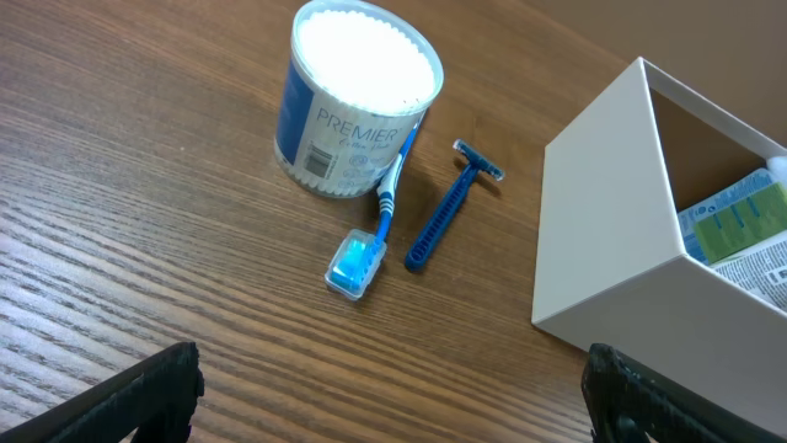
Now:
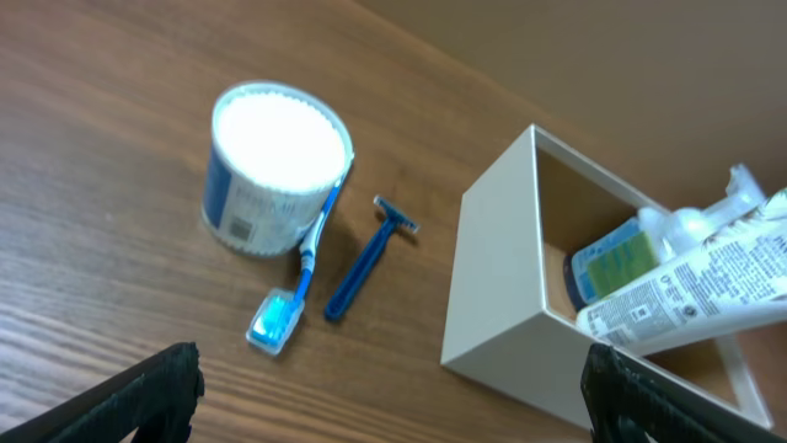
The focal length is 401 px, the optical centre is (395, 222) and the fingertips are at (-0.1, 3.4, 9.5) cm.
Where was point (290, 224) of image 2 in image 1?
[371, 159]
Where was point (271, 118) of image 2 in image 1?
[354, 37]
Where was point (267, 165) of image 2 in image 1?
[352, 83]
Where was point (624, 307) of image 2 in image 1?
[757, 267]
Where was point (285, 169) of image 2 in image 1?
[372, 88]
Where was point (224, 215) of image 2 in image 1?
[300, 146]
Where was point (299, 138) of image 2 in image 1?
[385, 59]
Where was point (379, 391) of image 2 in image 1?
[466, 348]
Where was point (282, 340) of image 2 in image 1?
[363, 284]
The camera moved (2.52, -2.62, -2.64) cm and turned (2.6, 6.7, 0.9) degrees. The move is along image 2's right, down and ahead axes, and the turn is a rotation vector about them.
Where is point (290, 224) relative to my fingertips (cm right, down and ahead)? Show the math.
Same point in image 1: (371, 159)
Lens distortion: small
With the camera's turn undone = (371, 159) rotated by (-2.6, -6.7, -0.9) degrees = (323, 178)
Shift in y = 178 − 224 = -46 px
Pixels from centre = 178 − 222 = -44 px
Depth = (focal length × move down − pixels from centre × move ahead) / shift = (401 × (-2.62) − (-44) × (-2.64)) / (-46) = (-1050.62 − 116.16) / (-46) = -1166.78 / (-46) = 25.4 cm
Right of the camera = (x − centre x) × depth / focal length = (290 − 395) × 25.4 / 401 = -6.7 cm
Down from the camera = (y − centre y) × depth / focal length = (224 − 222) × 25.4 / 401 = 0.1 cm
Offset = (right, down, depth) − fingertips = (-6.7, 0.1, 25.4) − (-0.1, 3.4, 9.5) = (-6.6, -3.3, 15.9) cm
Between the fingers? no
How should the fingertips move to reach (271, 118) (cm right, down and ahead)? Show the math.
Same point in image 1: (354, 37)
Lens distortion: small
With the camera's turn undone = (354, 37) rotated by (-2.6, -6.7, -0.9) degrees = (304, 56)
Shift in y = 56 − 118 = -62 px
Pixels from centre = 56 − 222 = -166 px
Depth = (focal length × move down − pixels from centre × move ahead) / shift = (401 × (-2.62) − (-166) × (-2.64)) / (-62) = (-1050.62 − 438.24) / (-62) = -1488.86 / (-62) = 24.0 cm
Right of the camera = (x − centre x) × depth / focal length = (271 − 395) × 24.0 / 401 = -7.4 cm
Down from the camera = (y − centre y) × depth / focal length = (118 − 222) × 24.0 / 401 = -6.2 cm
Offset = (right, down, depth) − fingertips = (-7.4, -6.2, 24.0) − (-0.1, 3.4, 9.5) = (-7.3, -9.6, 14.5) cm
Between the fingers? no
